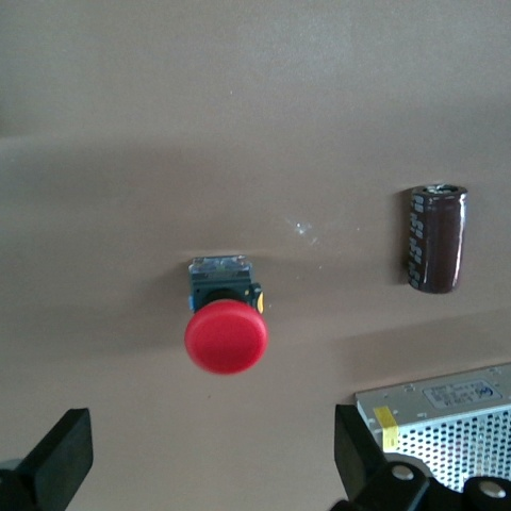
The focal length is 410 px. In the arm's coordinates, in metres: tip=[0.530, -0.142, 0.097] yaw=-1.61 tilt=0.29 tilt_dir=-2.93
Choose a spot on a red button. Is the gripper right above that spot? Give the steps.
Red button: at (226, 335)
Going straight down, the gripper lands at: (214, 367)
Gap right in the picture: about 0.006 m
Gap up in the picture: about 0.016 m
Picture right, in the arm's axes = (cos(yaw), sin(yaw)) = (cos(-1.61), sin(-1.61)) = (-0.039, -0.999)
Picture up, in the arm's axes = (-sin(yaw), cos(yaw)) = (0.999, -0.039)
Move = gap right * picture right + gap up * picture up = 0.006 * (-0.039, -0.999) + 0.016 * (0.999, -0.039) = (0.016, -0.007) m
Target = tip + move = (0.530, -0.142) + (0.016, -0.007) = (0.546, -0.149) m
Distance to move = sqrt(0.016^2 + (-0.007)^2) = 0.017 m
Lined up (within 0.02 m)? 0.017 < 0.02, so yes
